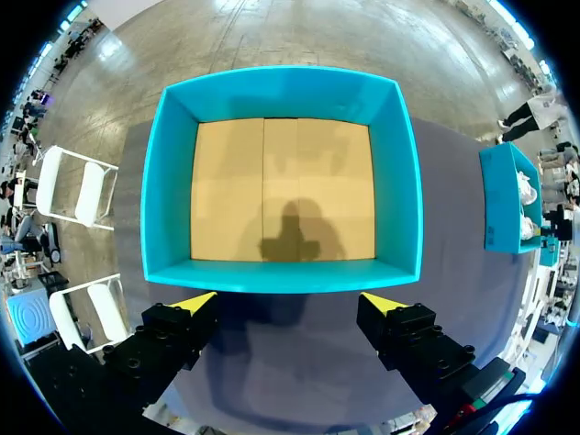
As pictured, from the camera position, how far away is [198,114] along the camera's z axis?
0.312 meters

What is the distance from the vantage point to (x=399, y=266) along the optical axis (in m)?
0.249

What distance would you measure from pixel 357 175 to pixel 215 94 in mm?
295

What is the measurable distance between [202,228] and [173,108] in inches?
8.94

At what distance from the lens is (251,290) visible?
0.672 ft

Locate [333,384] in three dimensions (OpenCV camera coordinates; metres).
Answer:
(0.107, 0.405, 0.334)

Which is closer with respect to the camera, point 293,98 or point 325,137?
point 293,98

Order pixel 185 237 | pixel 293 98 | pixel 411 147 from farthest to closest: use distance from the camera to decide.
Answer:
pixel 185 237, pixel 293 98, pixel 411 147

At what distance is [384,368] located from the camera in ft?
1.100

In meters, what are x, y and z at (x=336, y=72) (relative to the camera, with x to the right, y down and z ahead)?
(0.067, -0.210, 0.218)

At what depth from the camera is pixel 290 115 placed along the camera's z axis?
339 millimetres

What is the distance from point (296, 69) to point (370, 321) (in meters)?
0.299

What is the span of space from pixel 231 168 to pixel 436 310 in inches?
22.68

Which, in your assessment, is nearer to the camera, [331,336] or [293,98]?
[293,98]

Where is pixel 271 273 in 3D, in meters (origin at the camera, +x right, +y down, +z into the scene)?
(-0.026, 0.078, 0.263)

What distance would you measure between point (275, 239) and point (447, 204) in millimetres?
407

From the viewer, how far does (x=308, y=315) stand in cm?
34.1

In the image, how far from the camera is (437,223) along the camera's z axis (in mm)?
349

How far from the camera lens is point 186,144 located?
0.312 m

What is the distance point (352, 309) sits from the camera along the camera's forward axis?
34.2 centimetres

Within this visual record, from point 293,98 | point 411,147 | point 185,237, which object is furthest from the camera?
point 185,237

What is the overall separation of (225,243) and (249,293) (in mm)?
104

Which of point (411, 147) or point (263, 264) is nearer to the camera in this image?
point (411, 147)
